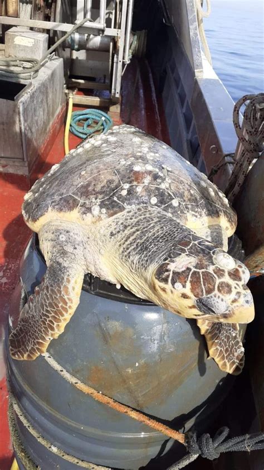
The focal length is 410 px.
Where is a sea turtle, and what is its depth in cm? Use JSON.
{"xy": [135, 240], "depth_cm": 106.9}
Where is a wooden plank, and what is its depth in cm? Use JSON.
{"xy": [87, 84], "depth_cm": 305.0}
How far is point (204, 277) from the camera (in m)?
0.914
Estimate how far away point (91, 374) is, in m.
0.990
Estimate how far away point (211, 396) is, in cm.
107.2
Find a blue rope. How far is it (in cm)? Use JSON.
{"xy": [89, 123], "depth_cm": 271.0}
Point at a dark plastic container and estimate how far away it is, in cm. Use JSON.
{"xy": [113, 369], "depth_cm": 98.3}
